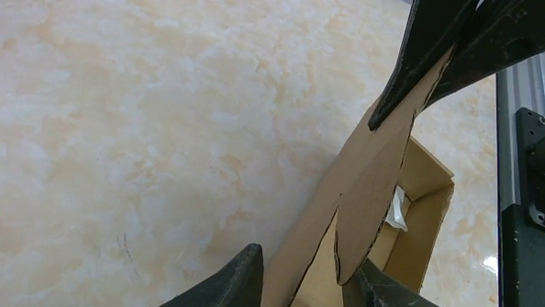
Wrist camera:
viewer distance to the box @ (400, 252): 31 cm.
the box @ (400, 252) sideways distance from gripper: 9 cm right.
